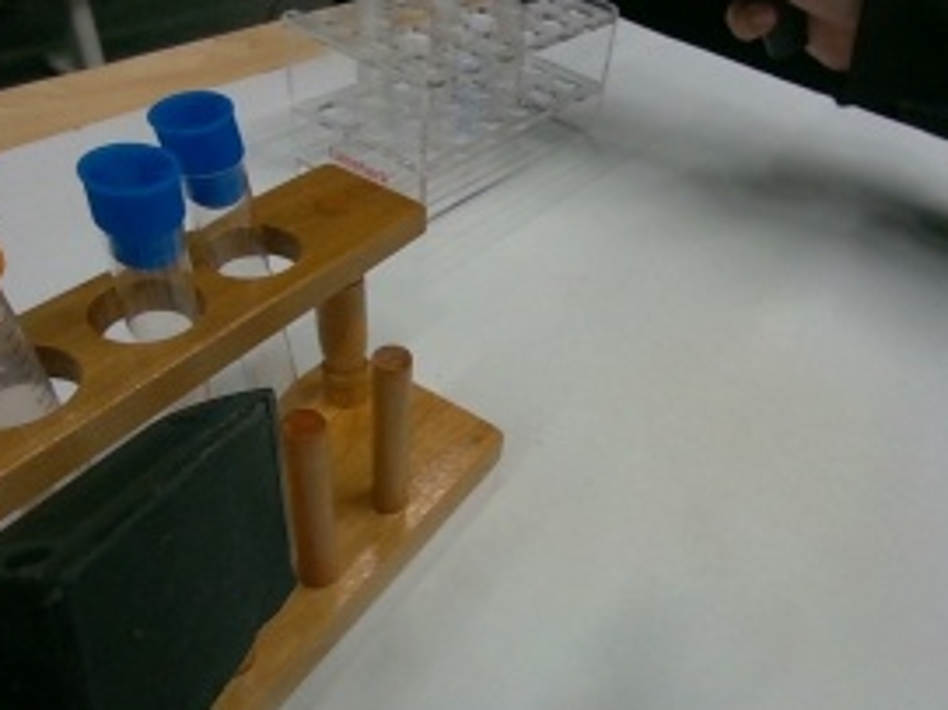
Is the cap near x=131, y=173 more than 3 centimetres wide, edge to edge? No.
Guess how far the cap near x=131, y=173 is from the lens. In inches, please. 5.4
